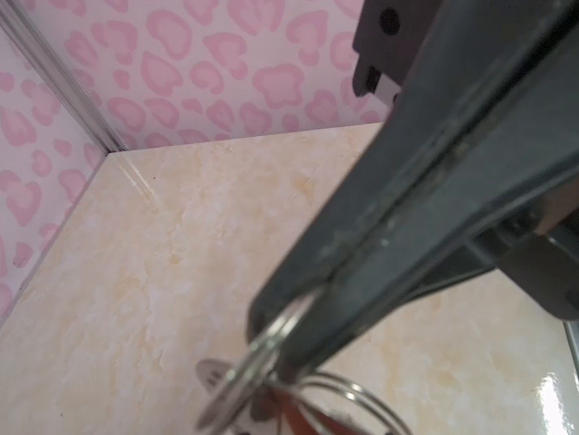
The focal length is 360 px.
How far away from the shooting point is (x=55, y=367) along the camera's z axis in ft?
1.523

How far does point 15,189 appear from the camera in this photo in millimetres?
609

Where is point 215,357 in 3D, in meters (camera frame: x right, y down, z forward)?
(-0.083, 0.149, 0.411)

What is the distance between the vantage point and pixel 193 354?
41.9 centimetres

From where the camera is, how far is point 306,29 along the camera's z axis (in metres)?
0.575

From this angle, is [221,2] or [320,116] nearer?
[221,2]

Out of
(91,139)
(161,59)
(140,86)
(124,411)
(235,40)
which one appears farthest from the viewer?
(91,139)

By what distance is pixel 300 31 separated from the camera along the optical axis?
57.8 centimetres

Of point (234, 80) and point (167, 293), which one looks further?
point (234, 80)

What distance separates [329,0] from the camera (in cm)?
54.1

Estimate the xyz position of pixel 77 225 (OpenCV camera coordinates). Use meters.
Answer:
(-0.349, 0.015, 0.631)

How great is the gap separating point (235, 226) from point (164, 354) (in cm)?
18.3

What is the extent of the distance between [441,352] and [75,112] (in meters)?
0.724

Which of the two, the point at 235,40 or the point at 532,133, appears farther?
the point at 235,40

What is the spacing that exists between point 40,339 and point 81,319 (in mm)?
58

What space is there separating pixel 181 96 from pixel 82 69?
0.554ft

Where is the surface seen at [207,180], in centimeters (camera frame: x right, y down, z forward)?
(-13.3, -5.3, 61.1)

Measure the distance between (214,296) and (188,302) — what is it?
0.035 meters

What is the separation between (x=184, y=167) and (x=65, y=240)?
0.218 meters

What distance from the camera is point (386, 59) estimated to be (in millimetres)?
110

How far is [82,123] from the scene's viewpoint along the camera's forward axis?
73.3 centimetres

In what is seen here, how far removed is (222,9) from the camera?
1.883 feet

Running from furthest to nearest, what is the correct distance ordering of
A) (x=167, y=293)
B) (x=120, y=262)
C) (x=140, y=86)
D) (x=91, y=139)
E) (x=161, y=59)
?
1. (x=91, y=139)
2. (x=140, y=86)
3. (x=161, y=59)
4. (x=120, y=262)
5. (x=167, y=293)
